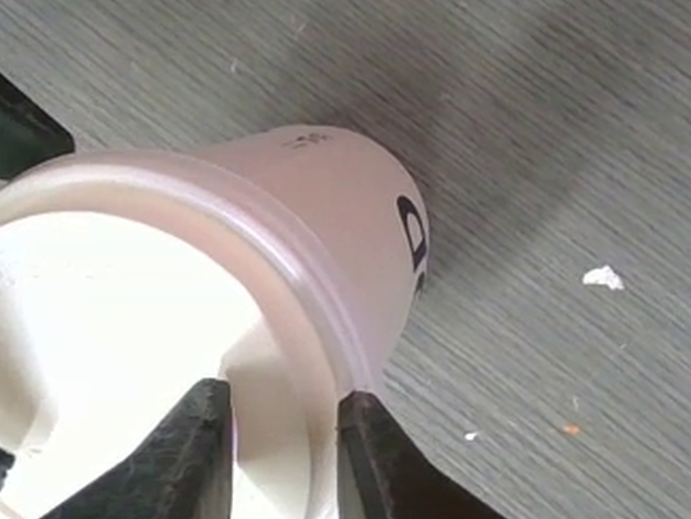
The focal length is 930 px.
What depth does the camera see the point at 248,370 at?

I'd say 144 millimetres.

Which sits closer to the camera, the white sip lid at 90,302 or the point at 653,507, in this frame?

I'd say the white sip lid at 90,302.

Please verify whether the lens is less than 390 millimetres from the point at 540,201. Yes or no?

Yes.

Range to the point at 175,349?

About 147 millimetres from the camera.

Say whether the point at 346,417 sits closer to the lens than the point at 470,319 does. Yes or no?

Yes.

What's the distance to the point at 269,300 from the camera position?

Looks like 142 millimetres.

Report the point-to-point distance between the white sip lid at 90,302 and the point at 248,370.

roughly 29 millimetres

